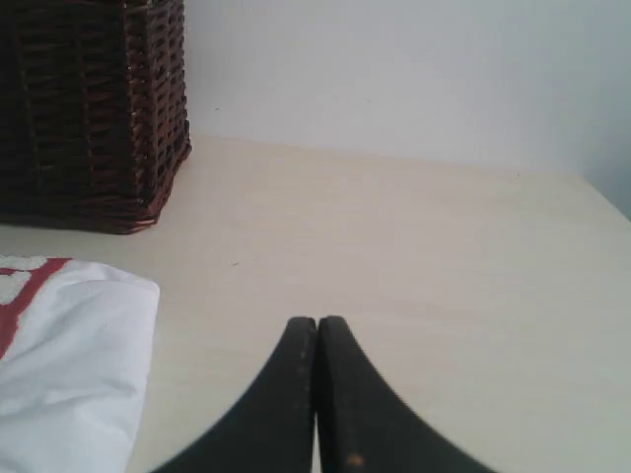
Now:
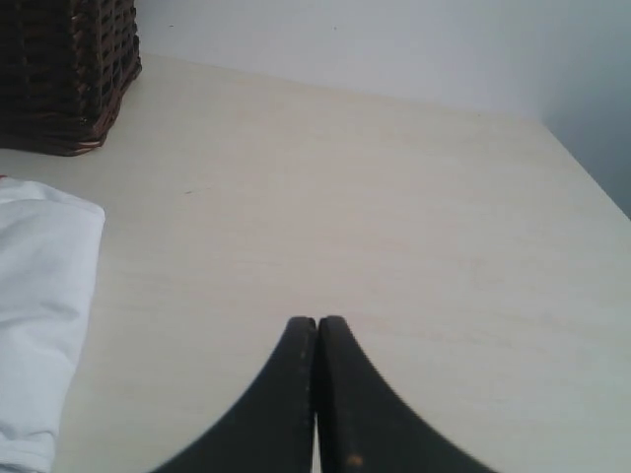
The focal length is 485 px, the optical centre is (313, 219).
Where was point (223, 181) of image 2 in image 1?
[267, 252]
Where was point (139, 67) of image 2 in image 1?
[189, 148]
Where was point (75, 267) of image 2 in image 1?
[132, 343]
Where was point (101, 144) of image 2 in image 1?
[155, 221]
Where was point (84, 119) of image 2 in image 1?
[140, 200]
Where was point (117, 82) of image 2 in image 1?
[170, 164]
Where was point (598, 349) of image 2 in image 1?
out of view
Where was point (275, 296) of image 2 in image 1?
hidden
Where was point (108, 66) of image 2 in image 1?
[163, 151]
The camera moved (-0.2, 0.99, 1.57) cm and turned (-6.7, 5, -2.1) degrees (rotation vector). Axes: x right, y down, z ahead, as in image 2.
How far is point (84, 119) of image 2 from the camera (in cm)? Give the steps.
Match in image 1: (140, 200)
Lens distortion: small
Corrected for the turn = (140, 200) rotated by (6.7, -5, 2.1) degrees = (90, 133)
Shift in y = 133 - 119 = 14 px
Pixels from centre = 133 - 219 = -86 px
Depth = (focal length × move down - pixels from centre × move ahead) / shift = (485 × 0.99 - (-86) × 1.57) / 14 = (480.15 - (-135.02)) / 14 = 615.17 / 14 = 43.9 cm
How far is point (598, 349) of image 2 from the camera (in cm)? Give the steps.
Match in image 1: out of view, so can't triangulate
Depth ≈ 37.1 cm
